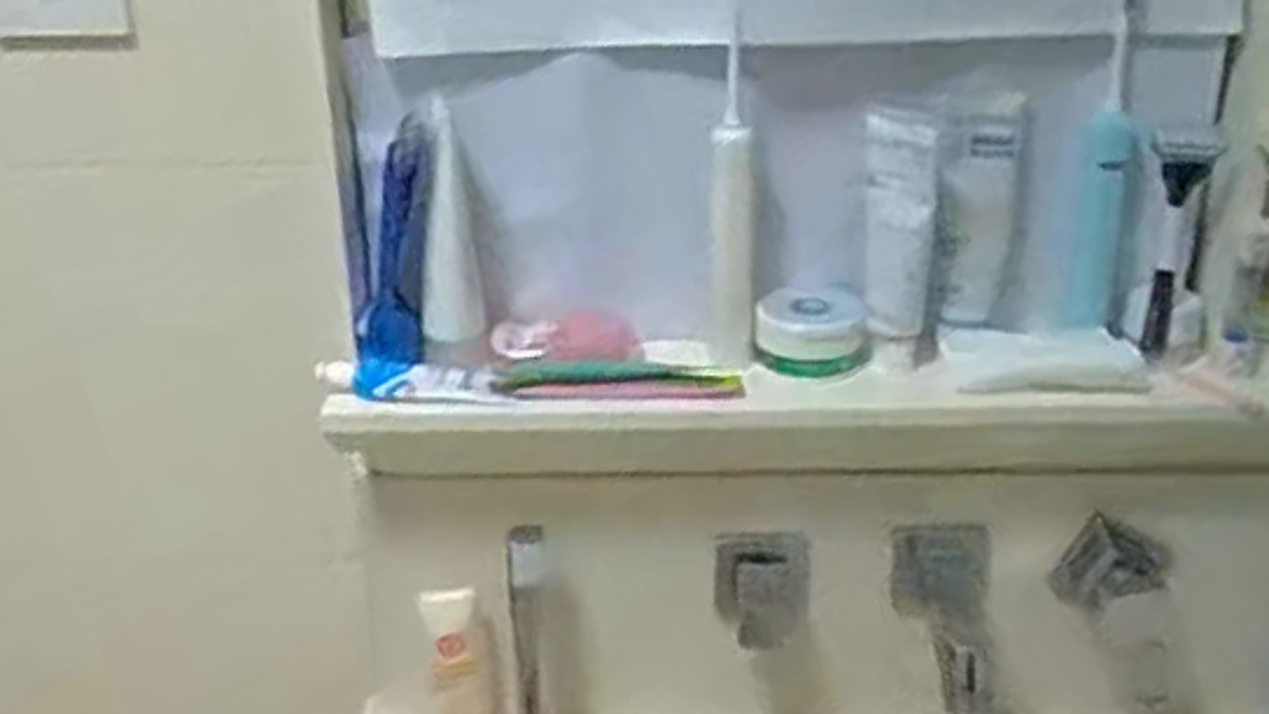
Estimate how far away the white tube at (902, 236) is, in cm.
78.5
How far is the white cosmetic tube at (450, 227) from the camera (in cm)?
79.6
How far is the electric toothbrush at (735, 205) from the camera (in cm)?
78.6
